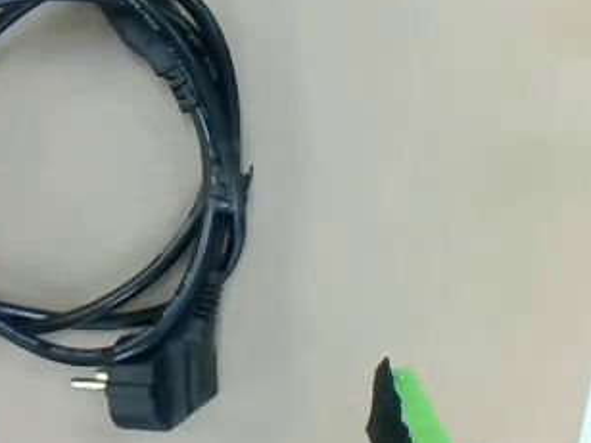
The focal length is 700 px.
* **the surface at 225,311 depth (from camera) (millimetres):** 271
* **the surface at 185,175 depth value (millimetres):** 259
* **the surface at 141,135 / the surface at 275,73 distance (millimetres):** 55
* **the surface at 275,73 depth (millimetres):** 255
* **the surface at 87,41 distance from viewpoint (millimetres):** 244
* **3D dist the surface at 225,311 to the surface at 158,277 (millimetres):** 31
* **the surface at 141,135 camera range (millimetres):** 254
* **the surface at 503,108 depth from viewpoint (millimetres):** 266
